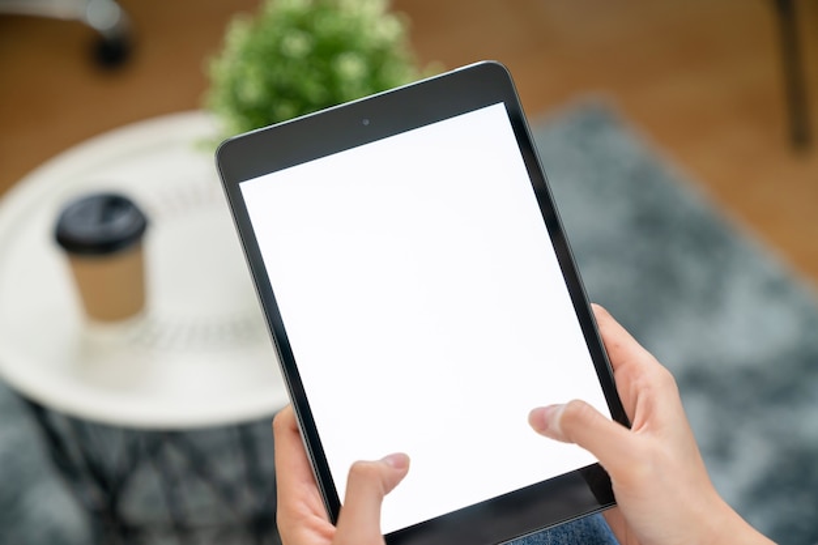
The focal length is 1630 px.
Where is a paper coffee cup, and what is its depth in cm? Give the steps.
Position in the image: (105, 254)
Edges: (93, 194), (118, 319)
Apparent size = √((118 − 93)² + (319 − 194)²) = 127 px
True size ≈ 9.6 cm
Depth = focal length × true size ÷ apparent size = 1630 × 9.6 ÷ 127 = 123.2 cm
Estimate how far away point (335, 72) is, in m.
1.239
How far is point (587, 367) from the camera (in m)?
0.839
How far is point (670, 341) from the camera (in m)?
1.642
